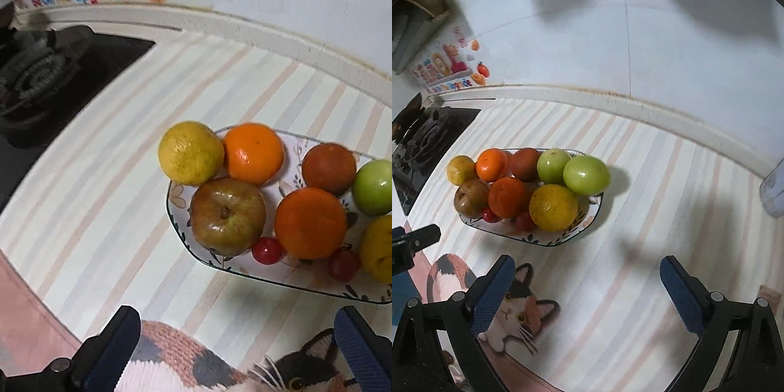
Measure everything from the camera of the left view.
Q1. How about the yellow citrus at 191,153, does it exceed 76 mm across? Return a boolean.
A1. false

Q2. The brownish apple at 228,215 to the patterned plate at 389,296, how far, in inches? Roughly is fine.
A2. about 7 in

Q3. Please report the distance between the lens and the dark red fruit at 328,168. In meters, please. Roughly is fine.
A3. about 0.23 m

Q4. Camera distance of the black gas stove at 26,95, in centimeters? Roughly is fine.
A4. about 30 cm

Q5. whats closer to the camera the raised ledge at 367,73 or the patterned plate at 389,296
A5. the patterned plate

